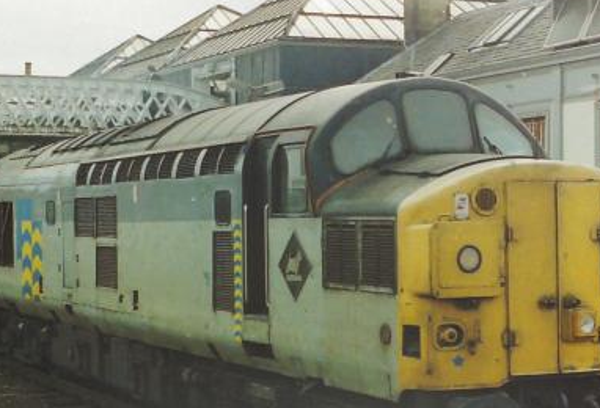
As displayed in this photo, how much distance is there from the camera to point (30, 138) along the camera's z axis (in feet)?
151

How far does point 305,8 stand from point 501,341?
1424 inches

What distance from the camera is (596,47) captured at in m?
24.4

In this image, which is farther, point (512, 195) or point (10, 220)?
point (10, 220)

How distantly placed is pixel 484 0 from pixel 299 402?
38.6m

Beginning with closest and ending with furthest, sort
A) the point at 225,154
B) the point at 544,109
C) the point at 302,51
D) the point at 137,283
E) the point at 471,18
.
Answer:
the point at 225,154, the point at 137,283, the point at 544,109, the point at 471,18, the point at 302,51

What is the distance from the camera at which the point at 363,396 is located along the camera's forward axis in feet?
30.8

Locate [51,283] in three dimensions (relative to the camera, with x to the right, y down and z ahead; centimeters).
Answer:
(-325, 103, 1570)

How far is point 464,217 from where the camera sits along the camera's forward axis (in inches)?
340

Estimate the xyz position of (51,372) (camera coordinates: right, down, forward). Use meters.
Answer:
(-3.66, 2.48, 17.63)

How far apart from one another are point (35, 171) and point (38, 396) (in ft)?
10.2

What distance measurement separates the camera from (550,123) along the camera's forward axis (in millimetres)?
25439

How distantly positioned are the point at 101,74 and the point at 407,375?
201 ft

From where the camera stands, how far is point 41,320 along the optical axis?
17275mm

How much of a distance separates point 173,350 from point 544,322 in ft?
16.2

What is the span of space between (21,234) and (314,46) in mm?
26999

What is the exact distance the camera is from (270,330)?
33.7 ft

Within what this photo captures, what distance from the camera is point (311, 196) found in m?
9.69

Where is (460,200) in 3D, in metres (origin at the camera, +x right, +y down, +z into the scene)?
(1.12, -0.02, 8.64)

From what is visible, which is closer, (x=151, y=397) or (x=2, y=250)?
(x=151, y=397)

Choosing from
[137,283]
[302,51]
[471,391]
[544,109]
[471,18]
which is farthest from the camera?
[302,51]

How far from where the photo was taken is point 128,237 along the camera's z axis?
13222mm

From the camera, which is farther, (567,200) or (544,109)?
(544,109)
